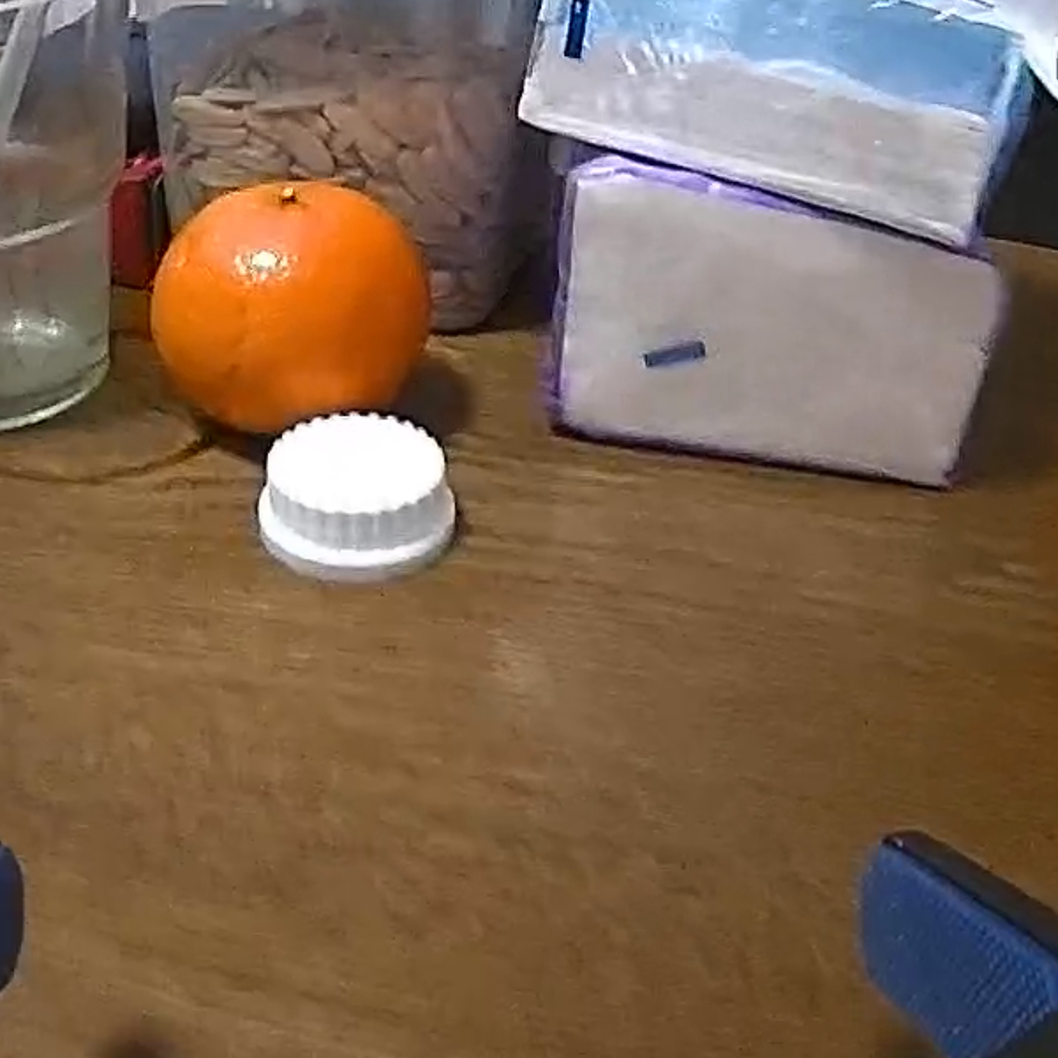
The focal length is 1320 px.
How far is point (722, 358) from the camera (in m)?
0.29
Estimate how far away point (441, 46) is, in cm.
31.1
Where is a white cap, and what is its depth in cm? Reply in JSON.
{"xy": [357, 494], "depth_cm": 26.4}
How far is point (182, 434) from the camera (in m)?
0.31
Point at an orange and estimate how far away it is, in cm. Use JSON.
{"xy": [290, 304], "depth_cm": 28.3}
